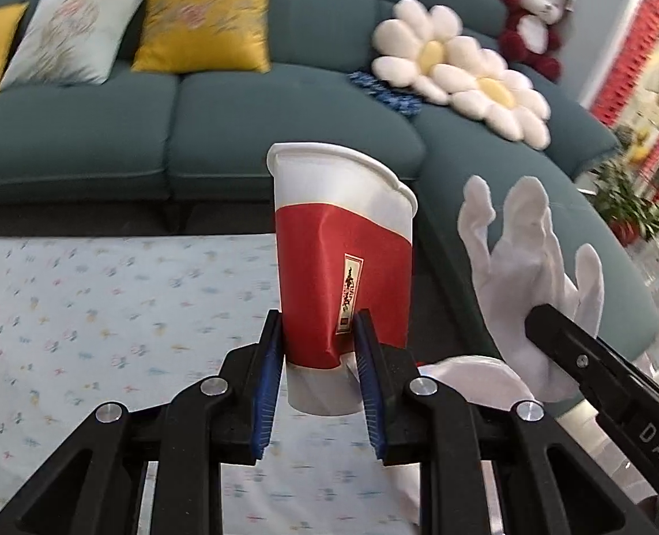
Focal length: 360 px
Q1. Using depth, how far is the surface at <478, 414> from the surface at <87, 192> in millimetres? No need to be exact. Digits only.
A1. 916

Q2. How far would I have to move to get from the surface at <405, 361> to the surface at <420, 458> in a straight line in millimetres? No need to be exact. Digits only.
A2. 29

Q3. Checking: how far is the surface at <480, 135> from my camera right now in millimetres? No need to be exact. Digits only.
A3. 1052

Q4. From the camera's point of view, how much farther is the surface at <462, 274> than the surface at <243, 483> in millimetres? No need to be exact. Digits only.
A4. 471

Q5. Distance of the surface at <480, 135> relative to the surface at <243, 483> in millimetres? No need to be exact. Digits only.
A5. 1154

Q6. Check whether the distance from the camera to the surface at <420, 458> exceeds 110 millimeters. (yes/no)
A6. No

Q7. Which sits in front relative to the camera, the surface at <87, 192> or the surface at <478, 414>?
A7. surface at <478, 414>

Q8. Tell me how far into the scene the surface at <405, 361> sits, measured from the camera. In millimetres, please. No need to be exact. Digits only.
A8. 92

